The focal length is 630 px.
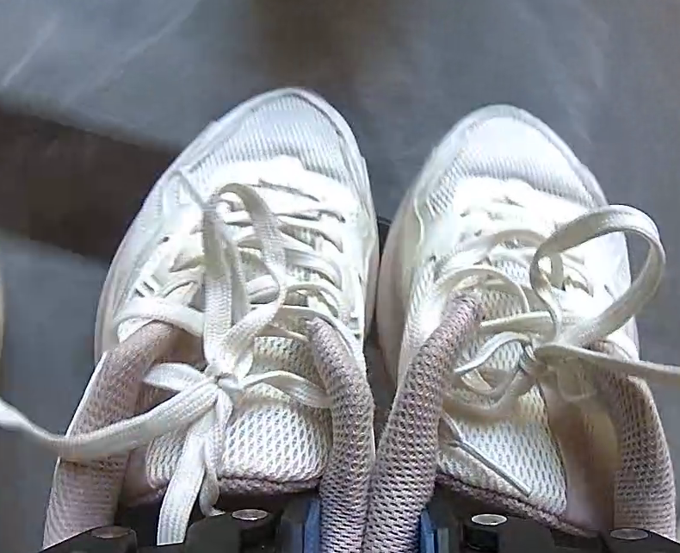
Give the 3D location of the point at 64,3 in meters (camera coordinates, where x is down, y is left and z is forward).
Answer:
(-0.144, 0.144, 0.294)

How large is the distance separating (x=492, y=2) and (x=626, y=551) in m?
0.388

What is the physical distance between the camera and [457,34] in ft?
1.254

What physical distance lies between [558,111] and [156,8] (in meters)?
0.269

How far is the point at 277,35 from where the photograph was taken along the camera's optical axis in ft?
1.113

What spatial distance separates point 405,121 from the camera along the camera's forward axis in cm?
37.3

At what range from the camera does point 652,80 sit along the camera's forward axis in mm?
452

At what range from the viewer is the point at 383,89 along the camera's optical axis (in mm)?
366

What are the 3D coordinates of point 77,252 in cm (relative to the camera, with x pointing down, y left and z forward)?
(-1.4, 13.3, 30.8)

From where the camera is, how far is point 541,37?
16.04 inches

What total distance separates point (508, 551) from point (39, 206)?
28.9 centimetres

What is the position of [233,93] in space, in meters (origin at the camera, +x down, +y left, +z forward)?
(-0.098, 0.057, 0.331)

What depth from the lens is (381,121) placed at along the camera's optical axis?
36.6cm

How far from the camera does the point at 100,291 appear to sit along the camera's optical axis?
314mm

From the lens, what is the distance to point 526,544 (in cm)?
8.4
